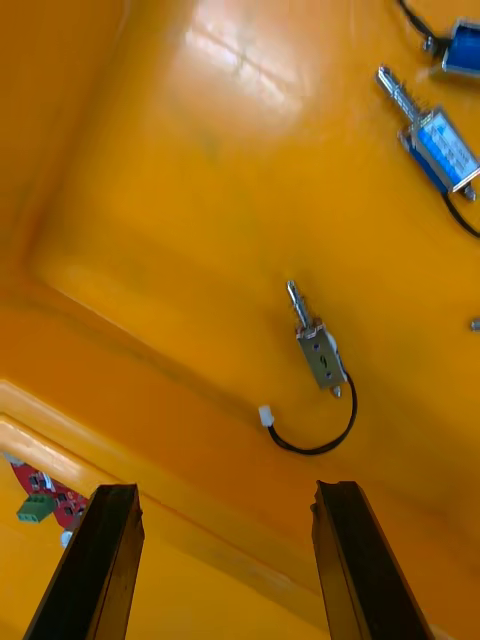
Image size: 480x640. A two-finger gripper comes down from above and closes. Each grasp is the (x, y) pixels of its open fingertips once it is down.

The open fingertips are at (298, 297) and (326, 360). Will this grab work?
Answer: No

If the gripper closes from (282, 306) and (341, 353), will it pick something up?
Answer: No

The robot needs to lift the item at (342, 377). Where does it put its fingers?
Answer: [[276, 344], [349, 315]]

